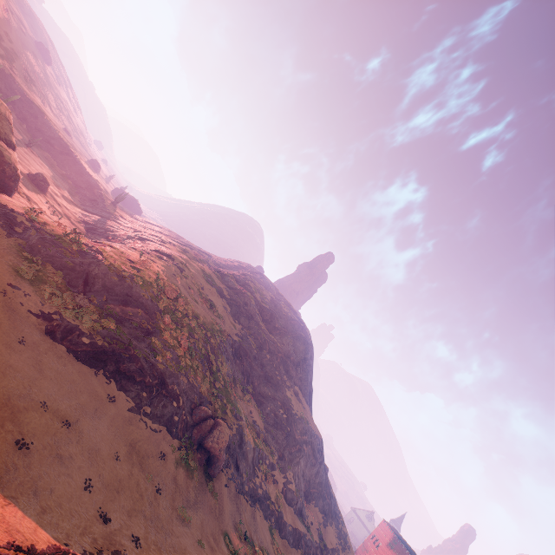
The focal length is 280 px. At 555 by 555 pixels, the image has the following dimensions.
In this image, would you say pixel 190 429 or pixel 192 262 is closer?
pixel 190 429

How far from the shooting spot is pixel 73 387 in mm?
16547

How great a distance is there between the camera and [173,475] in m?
19.7

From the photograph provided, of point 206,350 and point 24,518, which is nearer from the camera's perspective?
point 24,518

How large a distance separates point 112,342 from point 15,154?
1885cm

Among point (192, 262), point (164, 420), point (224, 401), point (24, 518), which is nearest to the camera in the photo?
point (24, 518)

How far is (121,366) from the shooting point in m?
20.7

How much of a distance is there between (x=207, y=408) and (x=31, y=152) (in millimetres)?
52716

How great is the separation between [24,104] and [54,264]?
2255 inches

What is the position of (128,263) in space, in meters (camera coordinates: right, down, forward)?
(-14.75, -1.42, 27.52)

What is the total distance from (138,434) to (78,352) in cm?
689

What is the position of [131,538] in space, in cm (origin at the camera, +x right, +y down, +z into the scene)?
(-670, 1199, 1273)

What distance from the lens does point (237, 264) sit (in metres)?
76.5

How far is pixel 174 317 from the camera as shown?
96.2 feet

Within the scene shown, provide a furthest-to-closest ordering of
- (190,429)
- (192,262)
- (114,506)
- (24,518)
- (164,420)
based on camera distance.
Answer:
(192,262)
(190,429)
(164,420)
(114,506)
(24,518)

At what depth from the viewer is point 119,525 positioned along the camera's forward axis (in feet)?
42.1

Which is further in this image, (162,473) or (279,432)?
(279,432)

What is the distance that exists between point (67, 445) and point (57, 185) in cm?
5035

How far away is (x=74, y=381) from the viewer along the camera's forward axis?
16.9 meters

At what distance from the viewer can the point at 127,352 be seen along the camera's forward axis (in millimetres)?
21531

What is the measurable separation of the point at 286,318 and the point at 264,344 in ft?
50.2

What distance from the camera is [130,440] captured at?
18.0m

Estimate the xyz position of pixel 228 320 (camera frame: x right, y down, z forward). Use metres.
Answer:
(-8.00, 7.01, 45.31)
